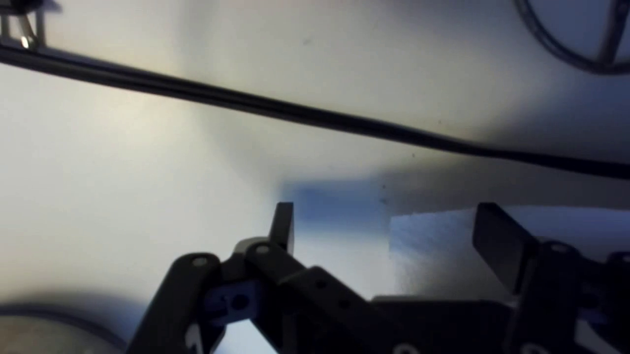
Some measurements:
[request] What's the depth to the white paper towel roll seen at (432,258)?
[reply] 19.2cm
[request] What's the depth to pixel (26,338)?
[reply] 16.0cm
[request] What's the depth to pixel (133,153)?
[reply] 16.3cm
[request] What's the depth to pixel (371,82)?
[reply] 16.1cm
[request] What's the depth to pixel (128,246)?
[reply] 17.7cm
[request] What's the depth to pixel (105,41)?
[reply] 14.8cm
